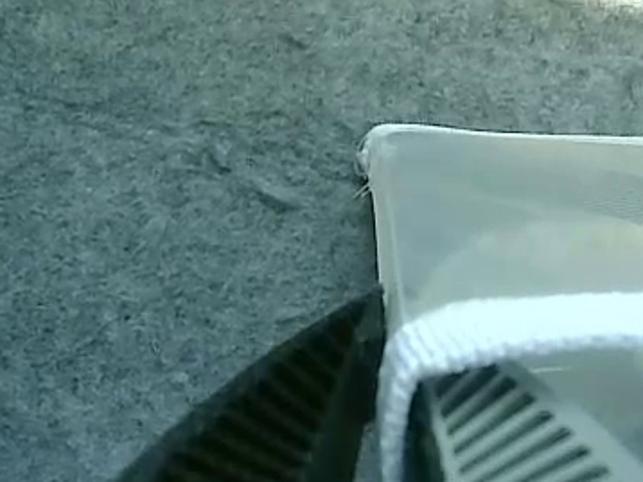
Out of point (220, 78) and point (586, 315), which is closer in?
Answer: Point (586, 315)
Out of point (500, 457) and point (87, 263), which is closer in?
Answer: Point (500, 457)
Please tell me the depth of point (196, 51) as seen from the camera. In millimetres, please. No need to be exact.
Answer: 308 mm
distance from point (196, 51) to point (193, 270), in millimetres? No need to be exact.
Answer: 82 mm
